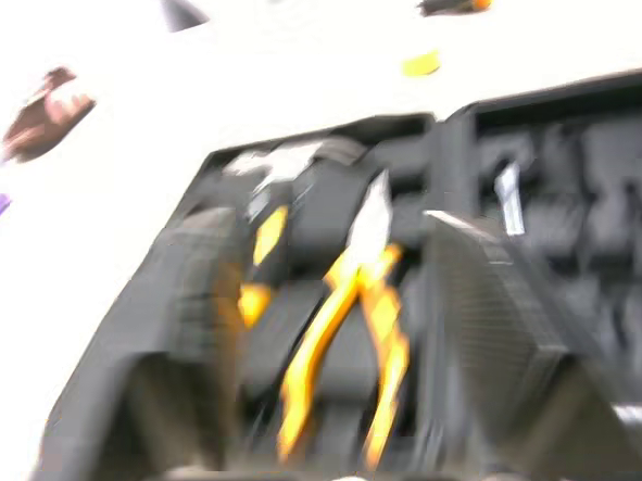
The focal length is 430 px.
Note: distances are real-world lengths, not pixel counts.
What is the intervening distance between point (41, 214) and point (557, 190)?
0.52 meters

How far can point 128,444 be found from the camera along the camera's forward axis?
0.07 metres

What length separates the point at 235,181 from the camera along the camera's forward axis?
31.3 centimetres

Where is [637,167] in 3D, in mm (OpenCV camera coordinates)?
(161, -37, 215)

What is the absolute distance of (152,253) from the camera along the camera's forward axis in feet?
0.23

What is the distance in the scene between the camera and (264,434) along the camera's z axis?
0.18 metres

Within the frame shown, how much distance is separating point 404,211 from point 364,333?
0.08 metres

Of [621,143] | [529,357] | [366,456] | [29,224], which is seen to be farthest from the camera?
[29,224]

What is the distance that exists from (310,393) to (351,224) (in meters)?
0.10

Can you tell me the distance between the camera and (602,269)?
0.19 meters

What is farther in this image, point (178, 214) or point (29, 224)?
point (29, 224)

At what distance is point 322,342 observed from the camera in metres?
0.20

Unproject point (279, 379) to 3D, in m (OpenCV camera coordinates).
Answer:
(-0.019, 0.064, 0.196)

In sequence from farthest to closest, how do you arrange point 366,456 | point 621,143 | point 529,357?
point 621,143, point 366,456, point 529,357

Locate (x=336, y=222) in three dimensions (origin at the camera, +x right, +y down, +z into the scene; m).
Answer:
(0.009, -0.011, 0.245)

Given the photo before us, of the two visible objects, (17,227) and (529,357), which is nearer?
(529,357)

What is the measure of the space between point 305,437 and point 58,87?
2.118 feet

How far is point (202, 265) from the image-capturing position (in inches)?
2.59

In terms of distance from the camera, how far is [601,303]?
0.18 metres

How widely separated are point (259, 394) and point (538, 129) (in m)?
0.22

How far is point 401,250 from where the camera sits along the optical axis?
222mm

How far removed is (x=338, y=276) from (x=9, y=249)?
0.42 meters

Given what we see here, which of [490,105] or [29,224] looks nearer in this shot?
[490,105]
